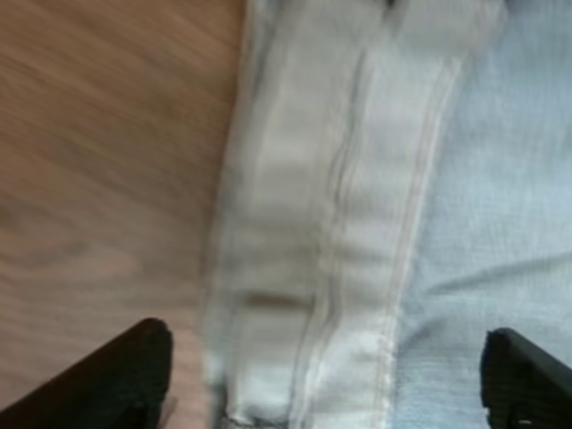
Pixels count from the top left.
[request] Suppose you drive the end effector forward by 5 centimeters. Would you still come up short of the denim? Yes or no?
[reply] yes
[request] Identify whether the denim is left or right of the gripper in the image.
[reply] right
